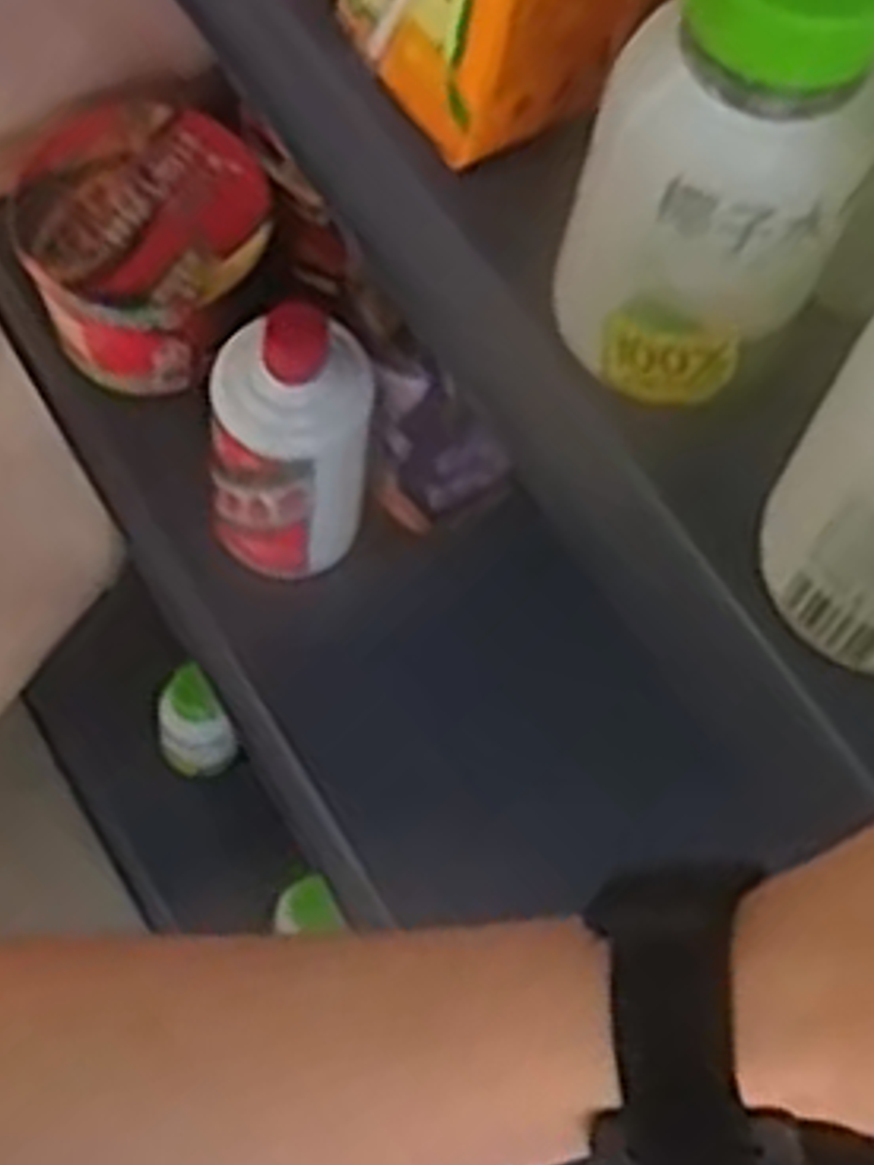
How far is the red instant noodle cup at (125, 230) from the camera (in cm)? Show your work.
Opposite edges: (139, 97), (139, 399)
Real size ≈ 16.7 cm
Apparent size = 399 − 97 = 302 px
Focal length ≈ 1800 px
Depth = focal length × real size ÷ apparent size = 1800 × 16.7 ÷ 302 = 99.5 cm
